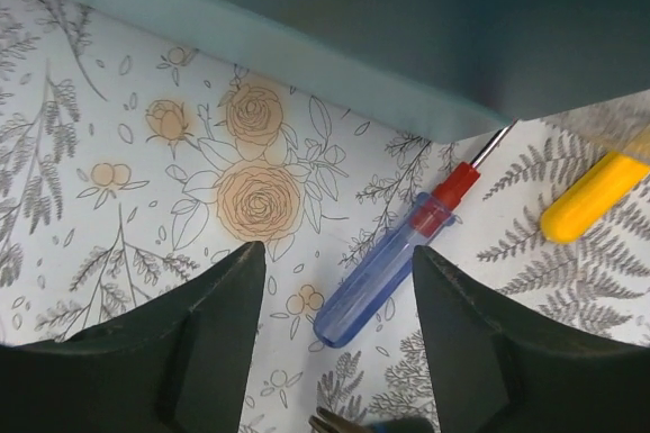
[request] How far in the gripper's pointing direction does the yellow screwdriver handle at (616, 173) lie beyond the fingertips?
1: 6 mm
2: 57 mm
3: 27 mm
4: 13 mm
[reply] 2
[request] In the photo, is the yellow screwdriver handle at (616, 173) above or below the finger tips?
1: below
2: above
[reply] 2
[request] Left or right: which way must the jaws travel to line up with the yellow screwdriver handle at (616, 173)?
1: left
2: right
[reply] 2
